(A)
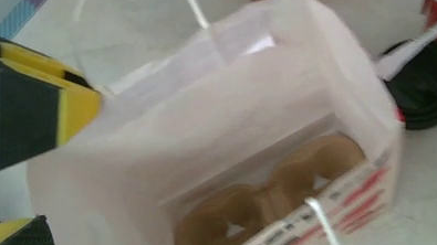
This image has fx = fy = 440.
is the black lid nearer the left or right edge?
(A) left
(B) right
(B) right
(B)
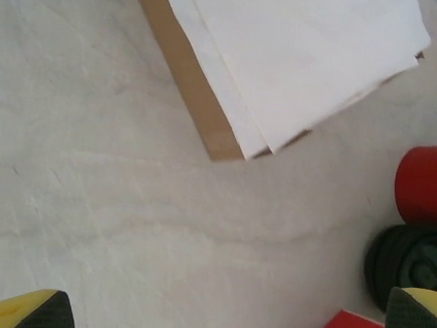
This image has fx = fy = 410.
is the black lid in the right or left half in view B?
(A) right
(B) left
(A) right
